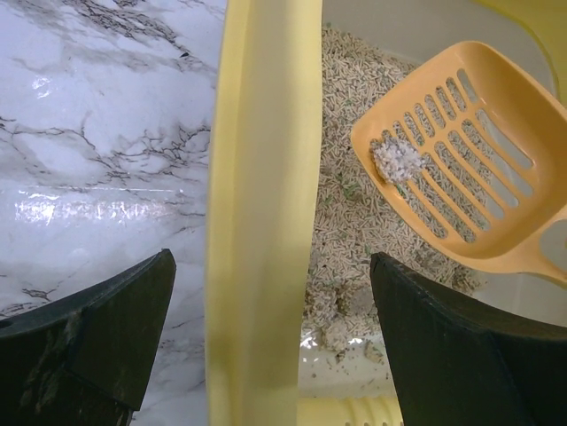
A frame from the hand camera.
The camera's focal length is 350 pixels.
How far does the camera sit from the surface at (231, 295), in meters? 0.180 m.
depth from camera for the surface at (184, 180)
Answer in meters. 0.258 m.
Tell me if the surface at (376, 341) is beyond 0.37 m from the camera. No.
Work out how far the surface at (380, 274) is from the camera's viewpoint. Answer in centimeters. 13.5 cm.
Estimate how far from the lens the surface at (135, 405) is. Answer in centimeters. 11.3 cm.
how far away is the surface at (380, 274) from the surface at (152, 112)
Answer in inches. 8.2 in.
